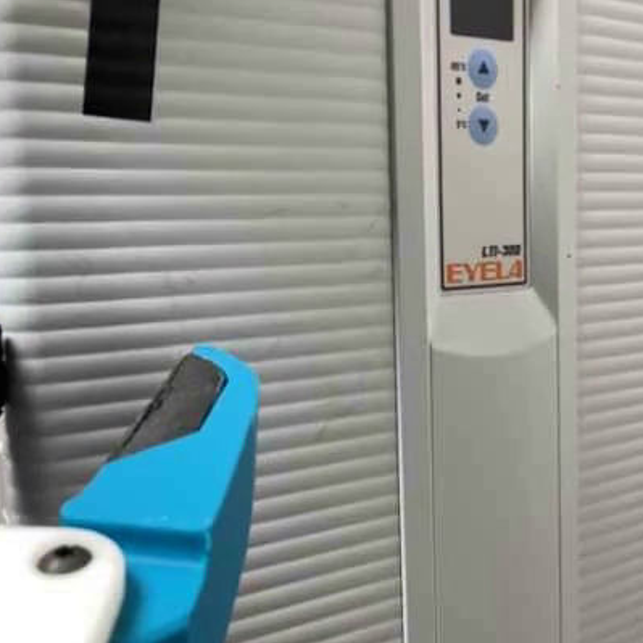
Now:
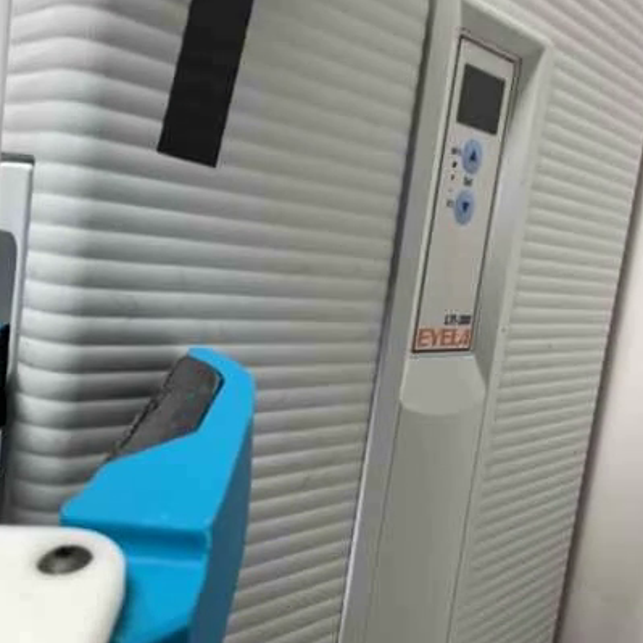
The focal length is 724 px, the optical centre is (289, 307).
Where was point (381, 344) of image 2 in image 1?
[393, 283]
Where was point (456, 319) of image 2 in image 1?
[499, 250]
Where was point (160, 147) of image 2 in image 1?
[85, 110]
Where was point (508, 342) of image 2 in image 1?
[580, 270]
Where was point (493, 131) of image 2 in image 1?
[508, 37]
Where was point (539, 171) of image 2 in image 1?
[584, 72]
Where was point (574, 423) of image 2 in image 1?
out of view
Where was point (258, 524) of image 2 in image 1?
[268, 478]
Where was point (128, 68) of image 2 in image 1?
[39, 41]
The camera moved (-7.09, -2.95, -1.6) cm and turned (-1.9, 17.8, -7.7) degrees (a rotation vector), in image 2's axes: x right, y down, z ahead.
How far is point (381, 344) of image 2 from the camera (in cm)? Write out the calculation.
In image 1: (393, 283)
Lens distortion: small
With the camera's turn undone = (393, 283) rotated by (1.9, -17.8, 7.7) degrees = (171, 258)
Shift in x = 171 - 381 = -210 px
Pixels from centre = 171 - 289 = -118 px
Depth = (focal length * move right - pixels from centre * move ahead) / shift = (724 * (-7.09) - (-118) * (-1.6)) / (-210) = (-5133.16 - 188.8) / (-210) = -5321.96 / (-210) = 25.3 cm
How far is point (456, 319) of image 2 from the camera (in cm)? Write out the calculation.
In image 1: (499, 250)
Lens distortion: small
With the camera's turn undone = (499, 250) rotated by (1.9, -17.8, 7.7) degrees = (276, 241)
Shift in x = 276 - 456 = -180 px
Pixels from centre = 276 - 289 = -13 px
Depth = (focal length * move right - pixels from centre * move ahead) / shift = (724 * (-7.09) - (-13) * (-1.6)) / (-180) = (-5133.16 - 20.8) / (-180) = -5153.96 / (-180) = 28.6 cm
